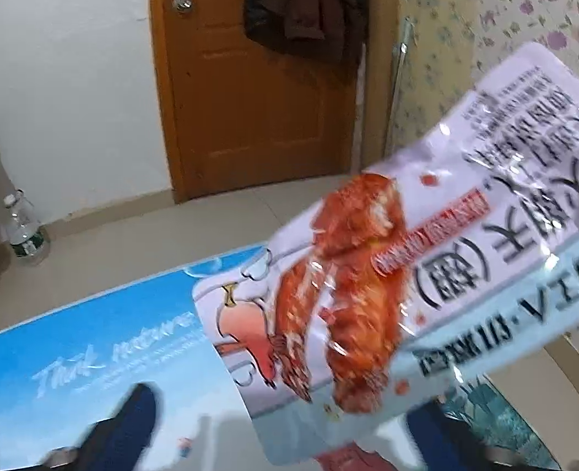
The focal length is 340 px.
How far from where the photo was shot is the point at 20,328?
232 mm

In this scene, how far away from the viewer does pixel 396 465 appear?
6.03 inches

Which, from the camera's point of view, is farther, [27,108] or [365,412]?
[27,108]

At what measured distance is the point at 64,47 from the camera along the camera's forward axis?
95.9 centimetres

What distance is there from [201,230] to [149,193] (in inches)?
13.86

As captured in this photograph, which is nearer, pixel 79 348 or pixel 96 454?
pixel 96 454

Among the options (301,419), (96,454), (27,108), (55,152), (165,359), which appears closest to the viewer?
(96,454)

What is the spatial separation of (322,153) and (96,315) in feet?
5.119

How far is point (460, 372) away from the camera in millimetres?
70

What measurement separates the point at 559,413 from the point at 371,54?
155.0 cm

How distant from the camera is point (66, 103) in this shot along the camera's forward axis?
1.088 m

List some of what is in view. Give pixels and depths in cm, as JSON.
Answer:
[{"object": "snack packet", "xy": [398, 272], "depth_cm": 8.2}]

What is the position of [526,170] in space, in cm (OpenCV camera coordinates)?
(5.7, -1.9, 6.7)

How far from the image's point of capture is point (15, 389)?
0.589 ft

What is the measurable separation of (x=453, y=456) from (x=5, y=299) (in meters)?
1.542

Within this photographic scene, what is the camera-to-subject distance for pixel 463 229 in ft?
0.243

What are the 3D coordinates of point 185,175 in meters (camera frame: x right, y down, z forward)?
(-0.466, -0.285, 1.481)

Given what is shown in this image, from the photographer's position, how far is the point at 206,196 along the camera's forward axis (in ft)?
5.194
